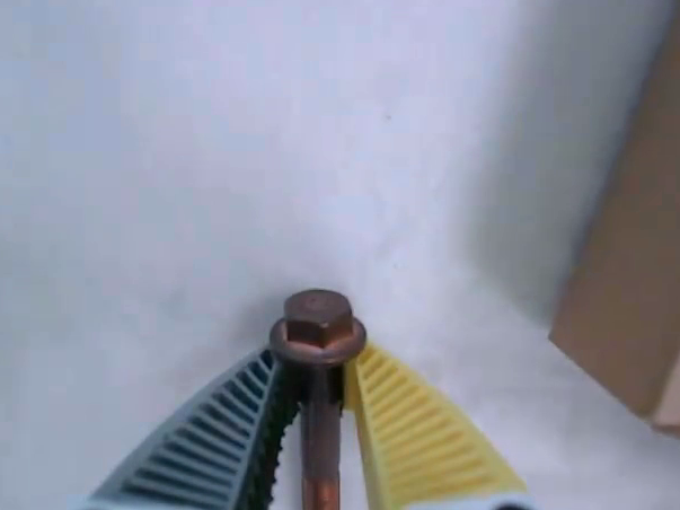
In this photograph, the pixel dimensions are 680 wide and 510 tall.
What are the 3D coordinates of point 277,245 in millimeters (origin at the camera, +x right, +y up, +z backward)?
(-16, 2, -127)

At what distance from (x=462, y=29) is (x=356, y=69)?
2.6 centimetres

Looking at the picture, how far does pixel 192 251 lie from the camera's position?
12.7 cm

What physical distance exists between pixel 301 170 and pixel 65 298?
0.068 metres

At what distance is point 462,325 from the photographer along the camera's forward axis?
0.131 meters

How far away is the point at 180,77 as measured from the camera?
12.1 cm

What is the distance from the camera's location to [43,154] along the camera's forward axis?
4.85 inches

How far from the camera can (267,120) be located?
0.123 m

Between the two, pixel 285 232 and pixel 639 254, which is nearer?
pixel 639 254

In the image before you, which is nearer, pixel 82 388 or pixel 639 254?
pixel 639 254

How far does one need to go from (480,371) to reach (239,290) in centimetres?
6.6

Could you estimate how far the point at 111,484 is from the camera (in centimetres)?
8.0

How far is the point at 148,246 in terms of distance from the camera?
127 mm

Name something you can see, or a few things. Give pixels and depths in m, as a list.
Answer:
- copper bolt (318, 340): 0.107 m

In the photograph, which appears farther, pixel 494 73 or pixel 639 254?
pixel 494 73

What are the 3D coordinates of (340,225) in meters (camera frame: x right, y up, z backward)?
(0.000, 0.007, -0.127)

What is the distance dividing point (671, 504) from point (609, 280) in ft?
0.256

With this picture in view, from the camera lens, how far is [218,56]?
0.395ft
